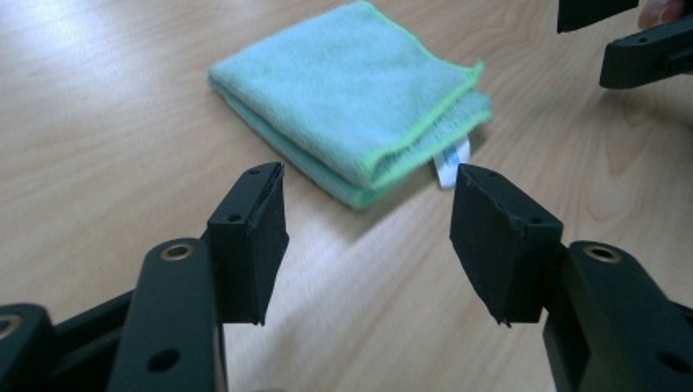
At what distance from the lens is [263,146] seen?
19.0 cm

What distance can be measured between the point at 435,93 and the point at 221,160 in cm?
12.4

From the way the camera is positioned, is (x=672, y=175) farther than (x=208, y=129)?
Yes

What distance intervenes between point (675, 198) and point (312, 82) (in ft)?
0.717

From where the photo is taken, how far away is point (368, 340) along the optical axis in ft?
0.457

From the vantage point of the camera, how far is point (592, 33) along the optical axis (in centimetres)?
30.5

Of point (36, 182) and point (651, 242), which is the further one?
point (651, 242)

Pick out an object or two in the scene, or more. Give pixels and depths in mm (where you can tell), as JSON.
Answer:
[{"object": "cloth", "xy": [347, 90], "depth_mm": 188}, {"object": "small white label", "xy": [451, 162]}]

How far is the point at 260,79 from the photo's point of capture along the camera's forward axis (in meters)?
0.189

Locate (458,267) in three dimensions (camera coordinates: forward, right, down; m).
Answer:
(0.162, 0.052, 0.033)

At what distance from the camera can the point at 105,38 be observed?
0.742 feet

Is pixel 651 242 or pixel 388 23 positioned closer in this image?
pixel 651 242

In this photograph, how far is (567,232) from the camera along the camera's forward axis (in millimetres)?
180

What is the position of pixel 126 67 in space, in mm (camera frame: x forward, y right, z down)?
(213, -132, -77)

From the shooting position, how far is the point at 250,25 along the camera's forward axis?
25.2cm

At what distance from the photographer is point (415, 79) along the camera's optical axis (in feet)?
0.687

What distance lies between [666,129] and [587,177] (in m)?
0.091

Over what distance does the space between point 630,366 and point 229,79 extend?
7.70 inches
